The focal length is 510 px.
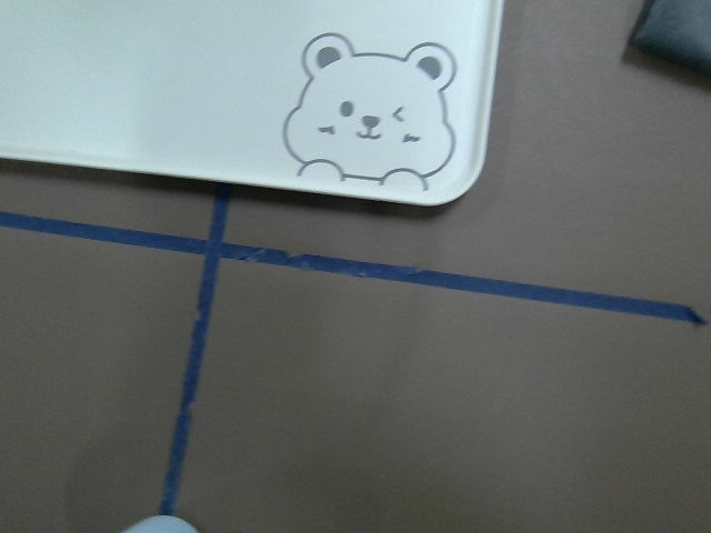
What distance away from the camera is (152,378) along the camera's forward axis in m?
0.339

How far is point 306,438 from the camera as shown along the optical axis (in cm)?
33.3

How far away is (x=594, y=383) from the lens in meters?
0.329

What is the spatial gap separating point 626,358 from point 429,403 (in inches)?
5.09

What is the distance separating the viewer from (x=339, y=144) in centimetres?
34.2

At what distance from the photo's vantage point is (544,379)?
1.084 feet

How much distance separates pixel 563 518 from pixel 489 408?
3.24 inches

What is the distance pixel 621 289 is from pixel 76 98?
0.386 metres

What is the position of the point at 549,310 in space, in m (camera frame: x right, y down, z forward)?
(0.125, 0.030, 0.333)

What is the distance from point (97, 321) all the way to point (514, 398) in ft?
0.916

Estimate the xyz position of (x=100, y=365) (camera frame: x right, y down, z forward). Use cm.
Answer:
(-17.0, 6.7, 34.1)

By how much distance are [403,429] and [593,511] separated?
0.426 feet

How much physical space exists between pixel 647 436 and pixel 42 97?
46.0 cm

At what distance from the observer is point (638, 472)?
1.065ft

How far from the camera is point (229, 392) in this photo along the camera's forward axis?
0.336m

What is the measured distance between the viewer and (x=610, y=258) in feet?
1.095

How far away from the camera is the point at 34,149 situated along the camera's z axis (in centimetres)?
34.8

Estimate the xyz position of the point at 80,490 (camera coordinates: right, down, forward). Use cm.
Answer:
(-18.1, 14.8, 33.6)
